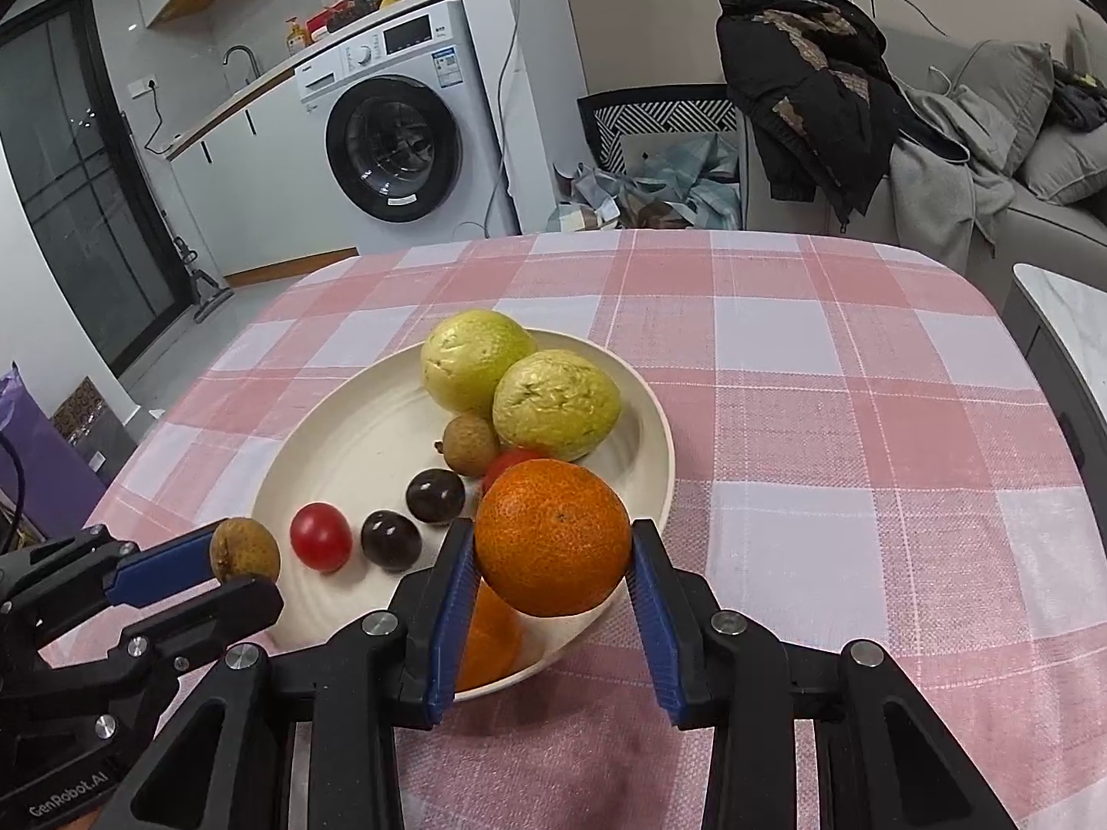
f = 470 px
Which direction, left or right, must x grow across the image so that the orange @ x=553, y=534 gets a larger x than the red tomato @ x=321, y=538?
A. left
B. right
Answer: B.
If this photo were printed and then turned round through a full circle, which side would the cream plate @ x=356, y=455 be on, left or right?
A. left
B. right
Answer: A.
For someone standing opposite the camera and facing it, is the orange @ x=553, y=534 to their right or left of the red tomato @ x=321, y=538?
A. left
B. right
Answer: A.
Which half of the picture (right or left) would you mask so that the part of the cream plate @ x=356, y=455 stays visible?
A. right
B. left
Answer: A.
